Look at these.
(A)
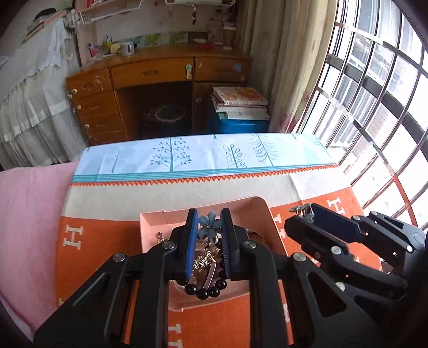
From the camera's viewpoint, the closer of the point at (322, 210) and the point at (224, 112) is the point at (322, 210).
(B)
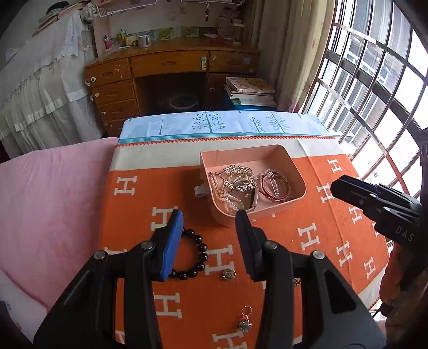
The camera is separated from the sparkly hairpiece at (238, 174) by 31.3 cm.
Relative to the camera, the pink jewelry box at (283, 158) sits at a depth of 32.2 cm.
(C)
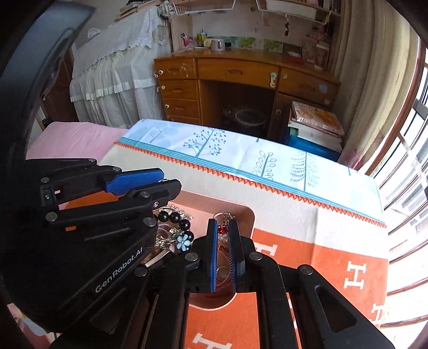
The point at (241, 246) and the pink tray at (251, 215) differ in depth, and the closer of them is the point at (241, 246).
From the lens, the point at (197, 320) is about 15.5 cm away.
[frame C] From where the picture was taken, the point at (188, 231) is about 20.3 cm away.
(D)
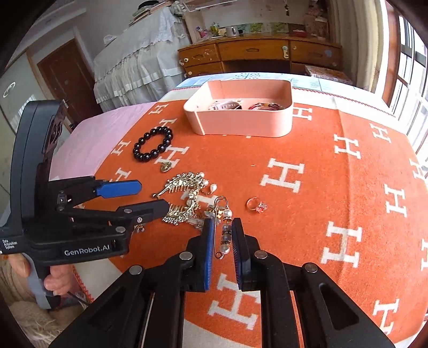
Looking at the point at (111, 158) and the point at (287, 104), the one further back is the point at (111, 158).
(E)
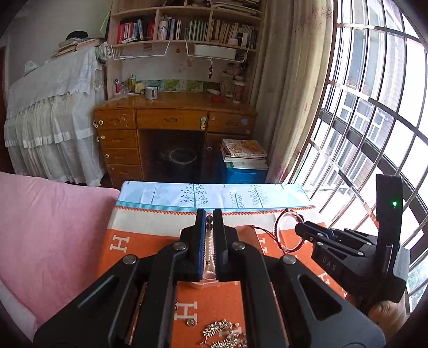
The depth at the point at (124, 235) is 35.5 cm.
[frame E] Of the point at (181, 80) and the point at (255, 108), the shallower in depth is the point at (255, 108).
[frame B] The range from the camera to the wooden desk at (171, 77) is 119.4 cm.
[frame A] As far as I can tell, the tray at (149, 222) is 22.3 cm from the camera.
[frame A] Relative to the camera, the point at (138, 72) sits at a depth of 75.9 cm.
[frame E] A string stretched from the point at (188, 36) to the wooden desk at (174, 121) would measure 70.0 cm.
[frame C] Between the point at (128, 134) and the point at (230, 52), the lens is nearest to the point at (128, 134).
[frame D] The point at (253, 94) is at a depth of 29.9 cm.
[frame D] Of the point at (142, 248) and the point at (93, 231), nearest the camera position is the point at (93, 231).
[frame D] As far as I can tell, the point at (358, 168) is 16.5 cm from the camera.
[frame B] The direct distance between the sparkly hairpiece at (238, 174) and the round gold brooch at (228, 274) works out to 18.2 cm.
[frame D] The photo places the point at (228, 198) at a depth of 18.9 cm.
